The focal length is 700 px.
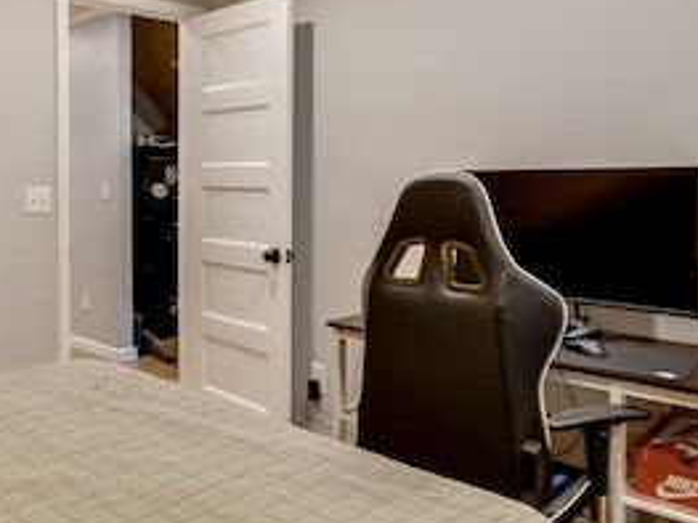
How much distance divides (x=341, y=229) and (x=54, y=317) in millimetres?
1393

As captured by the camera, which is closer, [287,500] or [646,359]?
[287,500]

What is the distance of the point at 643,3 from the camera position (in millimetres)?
2507

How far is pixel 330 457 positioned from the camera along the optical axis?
1.41 m

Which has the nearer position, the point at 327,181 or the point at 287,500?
the point at 287,500

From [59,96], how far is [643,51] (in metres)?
2.32

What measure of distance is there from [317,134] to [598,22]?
50.8 inches

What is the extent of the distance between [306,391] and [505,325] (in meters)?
2.03

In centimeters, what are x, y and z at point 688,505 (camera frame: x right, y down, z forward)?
(84, 61, 215)

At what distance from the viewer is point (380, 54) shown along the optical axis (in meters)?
3.12

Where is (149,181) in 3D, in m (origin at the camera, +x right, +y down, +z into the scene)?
(-1.44, -0.57, 4.79)

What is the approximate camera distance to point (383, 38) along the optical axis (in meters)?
3.10

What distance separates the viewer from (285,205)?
3.23 meters

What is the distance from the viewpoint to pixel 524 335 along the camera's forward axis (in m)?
1.70

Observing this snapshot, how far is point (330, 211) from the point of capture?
3.37 m

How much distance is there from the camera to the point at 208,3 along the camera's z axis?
375cm

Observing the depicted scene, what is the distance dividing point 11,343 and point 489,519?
2.37m

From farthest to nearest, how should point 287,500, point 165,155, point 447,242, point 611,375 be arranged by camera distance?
point 165,155, point 611,375, point 447,242, point 287,500

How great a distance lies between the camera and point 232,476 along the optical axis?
1.30 meters

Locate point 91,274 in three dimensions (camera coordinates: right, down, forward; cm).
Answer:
(-190, 10, 490)

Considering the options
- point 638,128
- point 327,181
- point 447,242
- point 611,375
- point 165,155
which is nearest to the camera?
point 447,242

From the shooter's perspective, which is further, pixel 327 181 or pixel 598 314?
pixel 327 181

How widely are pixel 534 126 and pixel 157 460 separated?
1972mm
